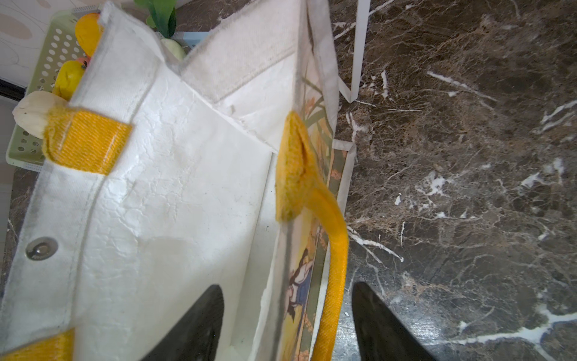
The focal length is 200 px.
| 3D distance between the spot at <496, 348> and the spot at <439, 71> | 307 millimetres |
| lens-to-spot at <430, 245> distance | 244 millimetres |
| the spot at <245, 50> camera range | 106 millimetres |
| the spot at <367, 226> distance from viewpoint | 266 millimetres |
| the spot at <439, 71> vs the spot at <496, 348> farther | the spot at <439, 71> |
| distance from camera to the spot at <418, 264> | 244 millimetres |
| the spot at <183, 105> depth (from camera) | 147 millimetres |
